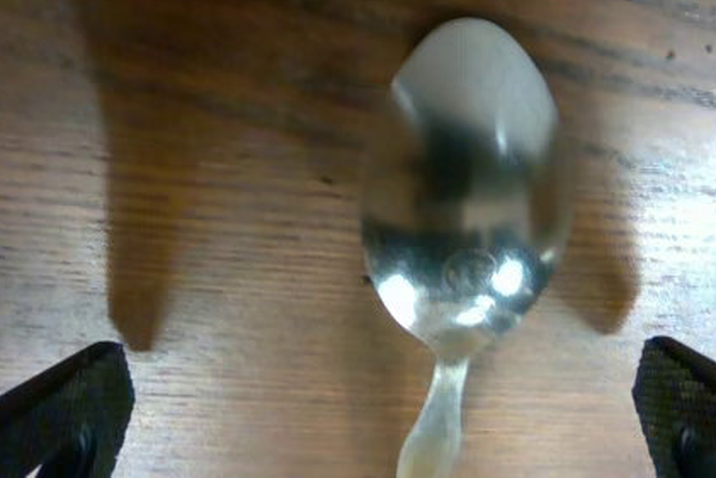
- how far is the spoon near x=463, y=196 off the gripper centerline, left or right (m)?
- 0.010 m to the right
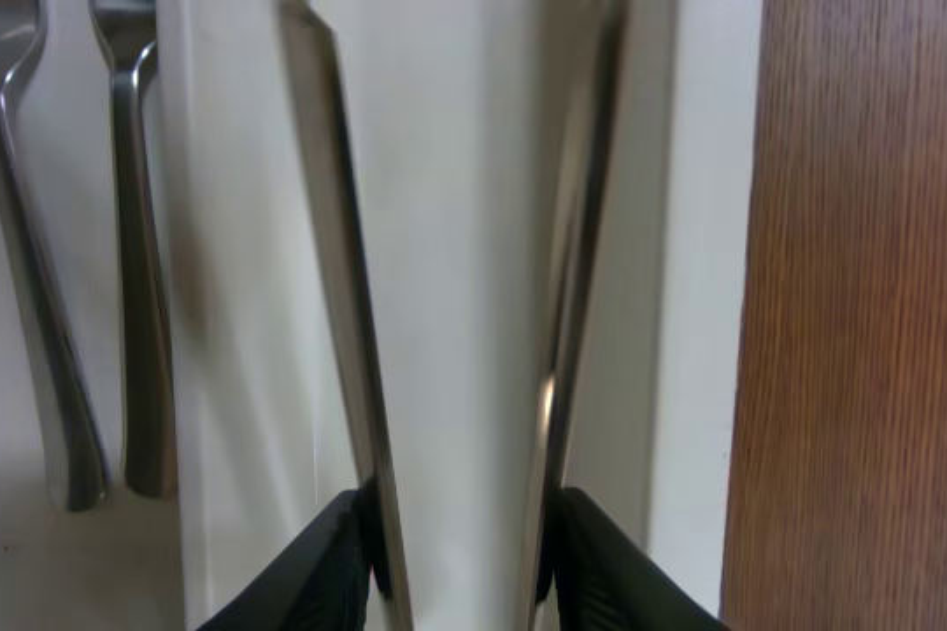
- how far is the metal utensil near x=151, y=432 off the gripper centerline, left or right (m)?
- 0.093 m to the left
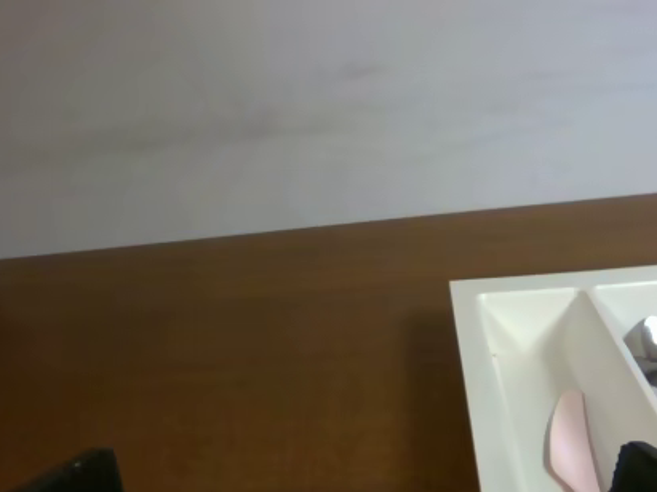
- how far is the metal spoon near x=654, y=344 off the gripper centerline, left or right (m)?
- 0.193 m to the right
